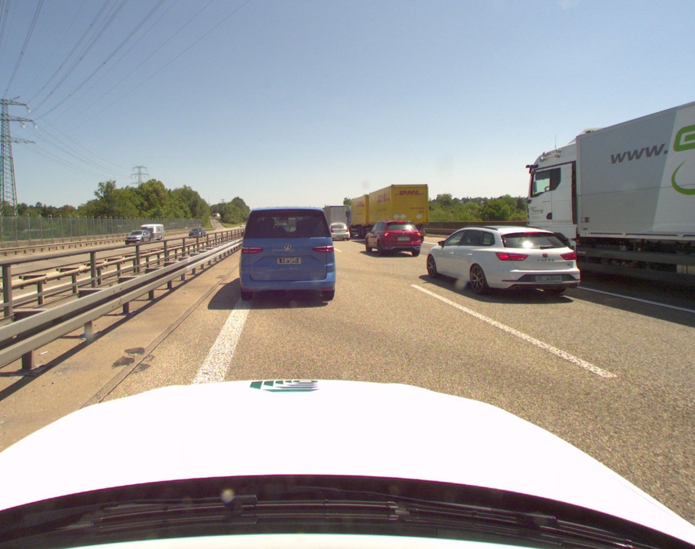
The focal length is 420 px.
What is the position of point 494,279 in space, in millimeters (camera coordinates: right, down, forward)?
(2777, 44, 8876)

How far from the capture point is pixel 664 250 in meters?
10.3

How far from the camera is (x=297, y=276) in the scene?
7813mm

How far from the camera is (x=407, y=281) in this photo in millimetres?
11214

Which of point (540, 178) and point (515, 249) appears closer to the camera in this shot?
point (515, 249)

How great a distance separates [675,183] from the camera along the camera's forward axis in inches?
348

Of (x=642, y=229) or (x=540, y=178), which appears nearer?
(x=642, y=229)

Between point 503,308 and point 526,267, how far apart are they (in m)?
1.19

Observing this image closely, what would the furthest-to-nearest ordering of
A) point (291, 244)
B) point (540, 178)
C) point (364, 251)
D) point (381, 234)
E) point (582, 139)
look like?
point (364, 251), point (381, 234), point (540, 178), point (582, 139), point (291, 244)

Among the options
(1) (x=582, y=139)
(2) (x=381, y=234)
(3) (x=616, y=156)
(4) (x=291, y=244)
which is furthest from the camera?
(2) (x=381, y=234)

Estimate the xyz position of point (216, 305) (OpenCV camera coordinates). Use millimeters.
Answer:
(-2512, 584, 7691)

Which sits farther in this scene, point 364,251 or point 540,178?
point 364,251

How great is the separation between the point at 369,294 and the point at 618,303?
441 centimetres

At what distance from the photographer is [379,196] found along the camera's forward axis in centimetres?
3235

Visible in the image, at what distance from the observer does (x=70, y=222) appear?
42740 mm

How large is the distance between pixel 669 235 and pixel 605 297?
1.71 m

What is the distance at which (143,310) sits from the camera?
22.0 feet

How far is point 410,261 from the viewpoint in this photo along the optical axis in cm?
1658

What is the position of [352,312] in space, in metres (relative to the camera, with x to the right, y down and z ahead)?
(0.02, 0.62, 7.27)

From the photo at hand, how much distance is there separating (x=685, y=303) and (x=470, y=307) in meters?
3.86

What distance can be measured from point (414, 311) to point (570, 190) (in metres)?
6.88

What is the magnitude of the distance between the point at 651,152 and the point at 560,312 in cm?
422

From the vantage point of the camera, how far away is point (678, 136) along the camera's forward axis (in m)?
8.76
